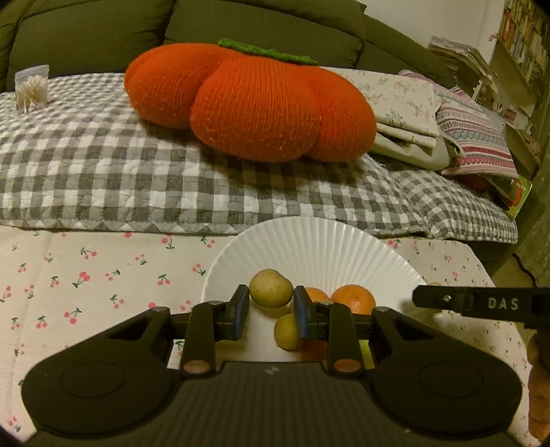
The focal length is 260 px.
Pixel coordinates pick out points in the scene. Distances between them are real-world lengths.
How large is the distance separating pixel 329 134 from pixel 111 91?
42.9 centimetres

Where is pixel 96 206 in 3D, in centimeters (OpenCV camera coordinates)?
(-16.9, -2.4, 20.4)

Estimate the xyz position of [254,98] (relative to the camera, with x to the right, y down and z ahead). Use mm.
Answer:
(-16, -120, 211)

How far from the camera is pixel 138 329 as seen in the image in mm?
80

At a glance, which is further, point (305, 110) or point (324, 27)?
point (324, 27)

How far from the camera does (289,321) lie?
166 millimetres

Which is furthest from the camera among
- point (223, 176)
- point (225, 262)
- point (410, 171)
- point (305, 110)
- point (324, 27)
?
point (324, 27)

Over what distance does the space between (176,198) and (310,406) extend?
0.730 ft

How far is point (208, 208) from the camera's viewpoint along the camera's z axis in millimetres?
243

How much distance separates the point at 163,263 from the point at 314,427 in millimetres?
201

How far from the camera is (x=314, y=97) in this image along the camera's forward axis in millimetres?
244

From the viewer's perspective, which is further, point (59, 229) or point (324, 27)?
point (324, 27)

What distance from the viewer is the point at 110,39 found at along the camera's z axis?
1.467 ft

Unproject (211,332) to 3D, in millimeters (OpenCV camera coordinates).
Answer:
(-20, 34, 80)

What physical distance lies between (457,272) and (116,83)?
75.9 cm

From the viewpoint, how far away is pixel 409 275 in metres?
0.232

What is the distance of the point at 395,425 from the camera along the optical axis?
0.037 m

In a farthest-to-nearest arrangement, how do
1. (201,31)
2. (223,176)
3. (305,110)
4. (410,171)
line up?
(201,31)
(410,171)
(223,176)
(305,110)

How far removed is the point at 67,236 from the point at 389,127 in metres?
0.558

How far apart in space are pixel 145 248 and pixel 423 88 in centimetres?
66.4

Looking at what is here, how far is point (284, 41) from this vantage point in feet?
1.913

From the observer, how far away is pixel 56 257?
177 mm

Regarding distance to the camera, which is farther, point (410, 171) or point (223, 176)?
point (410, 171)
